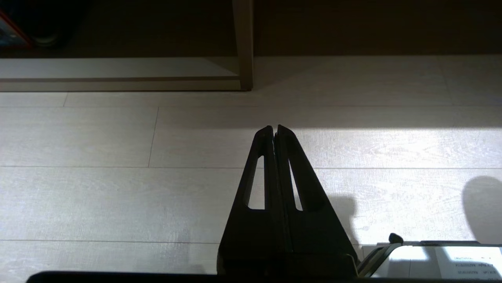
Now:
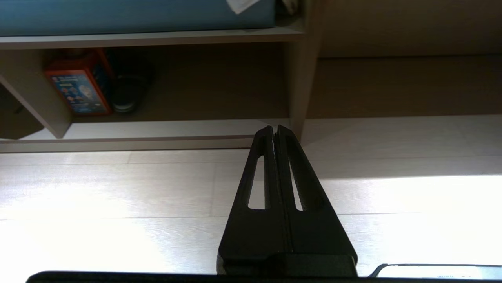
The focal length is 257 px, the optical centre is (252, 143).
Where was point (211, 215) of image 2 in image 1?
[149, 165]
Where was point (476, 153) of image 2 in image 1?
[454, 103]
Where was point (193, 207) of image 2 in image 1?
[131, 157]
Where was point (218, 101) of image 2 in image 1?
[162, 34]
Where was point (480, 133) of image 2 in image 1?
[466, 78]
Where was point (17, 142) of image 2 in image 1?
out of view
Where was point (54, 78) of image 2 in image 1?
out of view
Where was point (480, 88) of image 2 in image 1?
[485, 18]
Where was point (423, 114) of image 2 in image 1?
[406, 53]
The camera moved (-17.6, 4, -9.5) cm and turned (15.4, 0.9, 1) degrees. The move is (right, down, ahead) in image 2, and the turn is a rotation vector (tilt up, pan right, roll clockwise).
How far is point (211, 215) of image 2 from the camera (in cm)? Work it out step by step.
In image 1: (149, 165)
Lens distortion: small
With the camera's turn undone = (149, 165) rotated by (-15.4, -0.9, -1) degrees = (139, 240)
Shift in x = 139 - 211 = -72 px
Pixels from centre = 139 - 252 = -113 px
Depth = (focal length * move right - pixels from centre * move ahead) / shift = (257 * (-17.6) - (-113) * (-9.5)) / (-72) = (-4523.2 - 1073.5) / (-72) = -5596.7 / (-72) = 77.7 cm
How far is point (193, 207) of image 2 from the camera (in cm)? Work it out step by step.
In image 1: (131, 157)
Lens distortion: small
With the camera's turn undone = (131, 157) rotated by (-15.4, -0.9, -1) degrees = (120, 232)
Shift in x = 120 - 193 = -73 px
Pixels from centre = 120 - 252 = -132 px
Depth = (focal length * move right - pixels from centre * move ahead) / shift = (257 * (-17.6) - (-132) * (-9.5)) / (-73) = (-4523.2 - 1254) / (-73) = -5777.2 / (-73) = 79.1 cm
